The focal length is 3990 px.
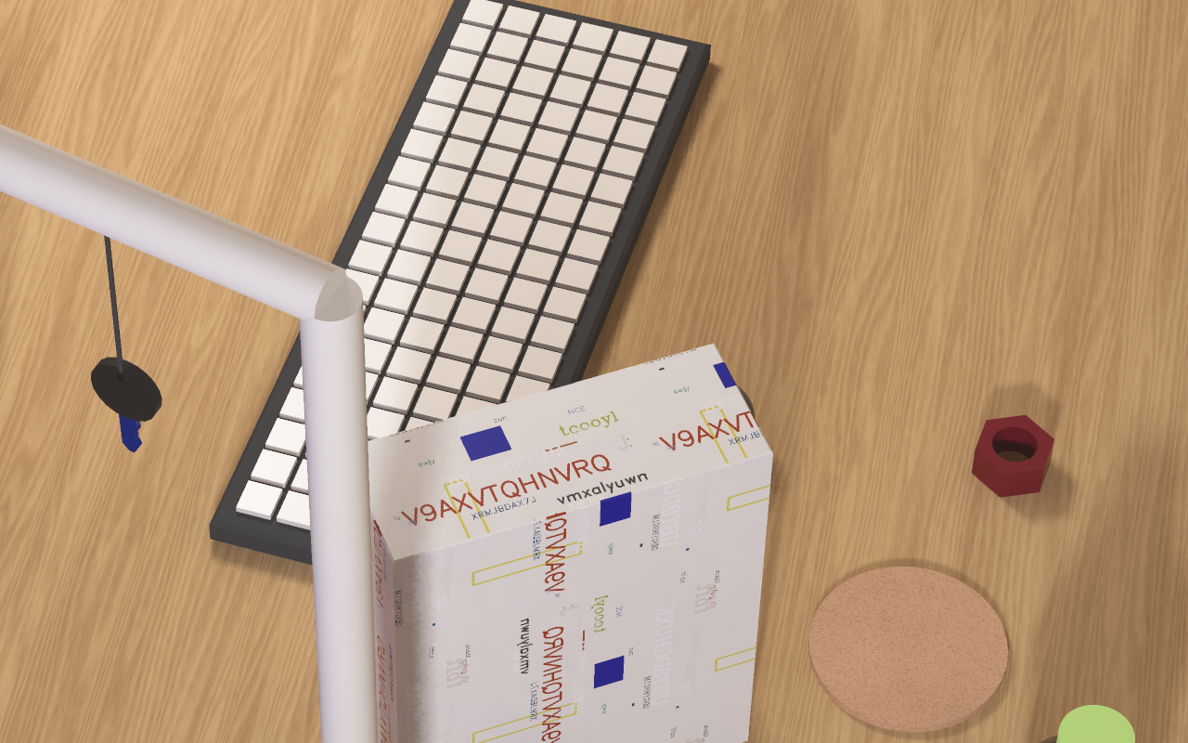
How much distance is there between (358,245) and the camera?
1.871 meters

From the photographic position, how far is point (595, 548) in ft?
5.138

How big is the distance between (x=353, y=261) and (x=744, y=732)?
0.314 meters

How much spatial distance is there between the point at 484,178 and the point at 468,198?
15mm

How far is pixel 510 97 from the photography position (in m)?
1.935

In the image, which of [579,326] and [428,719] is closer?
[428,719]

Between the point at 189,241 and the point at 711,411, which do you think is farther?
the point at 711,411

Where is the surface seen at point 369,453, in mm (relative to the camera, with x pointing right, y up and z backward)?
(-87, -32, -1558)

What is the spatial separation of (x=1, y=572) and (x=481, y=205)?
0.297 metres

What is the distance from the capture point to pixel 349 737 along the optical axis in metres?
1.395

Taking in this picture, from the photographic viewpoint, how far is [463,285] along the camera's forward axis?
186.0cm

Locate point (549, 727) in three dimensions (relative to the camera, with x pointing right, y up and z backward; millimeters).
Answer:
(-18, -147, -1647)

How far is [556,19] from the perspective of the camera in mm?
1971

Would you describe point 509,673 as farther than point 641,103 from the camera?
No

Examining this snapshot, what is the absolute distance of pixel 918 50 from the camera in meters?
1.987

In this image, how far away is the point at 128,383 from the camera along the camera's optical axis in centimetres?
132.3

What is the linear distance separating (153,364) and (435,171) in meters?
0.169

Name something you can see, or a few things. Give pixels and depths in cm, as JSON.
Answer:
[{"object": "keyboard", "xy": [484, 234], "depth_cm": 188.0}, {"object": "coaster", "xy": [908, 649], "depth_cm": 174.1}]
